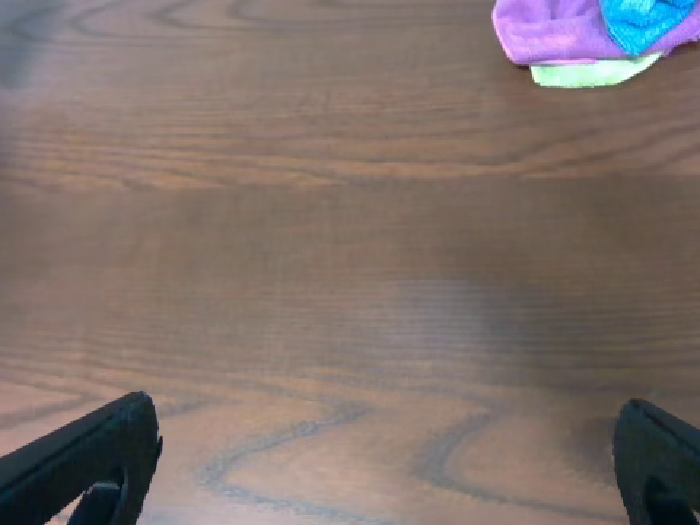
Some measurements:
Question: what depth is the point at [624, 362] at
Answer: 11.2 inches.

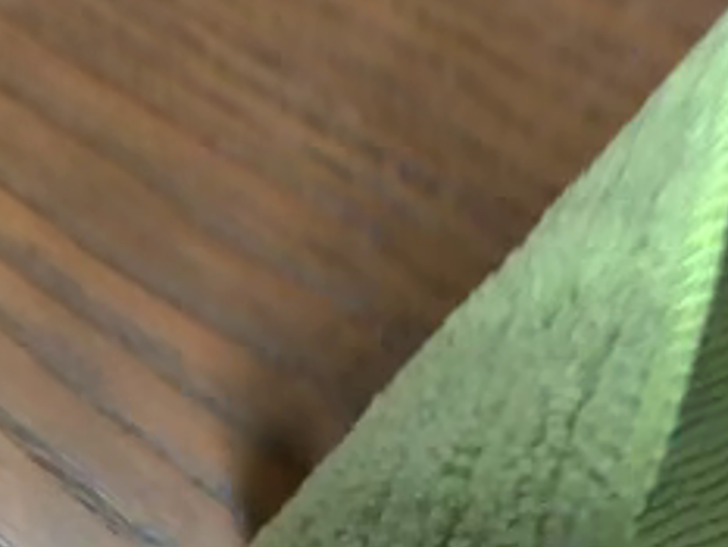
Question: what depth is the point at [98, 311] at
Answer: 5.8 inches.

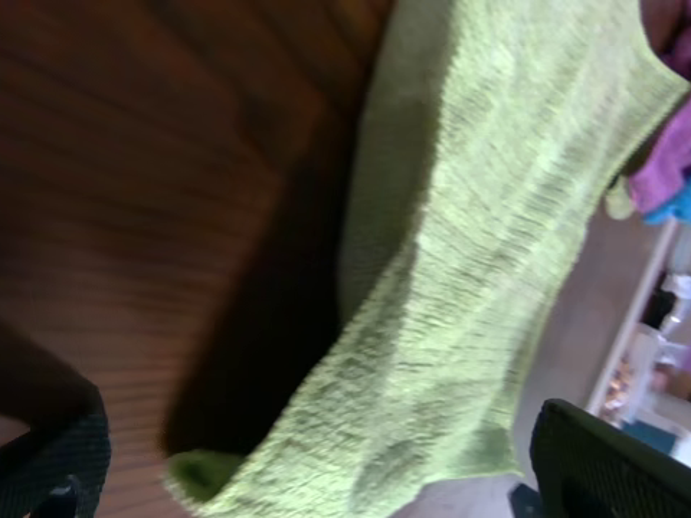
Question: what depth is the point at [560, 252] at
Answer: 12.3 inches.

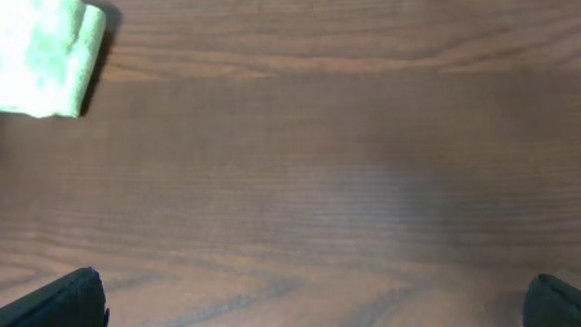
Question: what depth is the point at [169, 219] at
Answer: 13.6 inches.

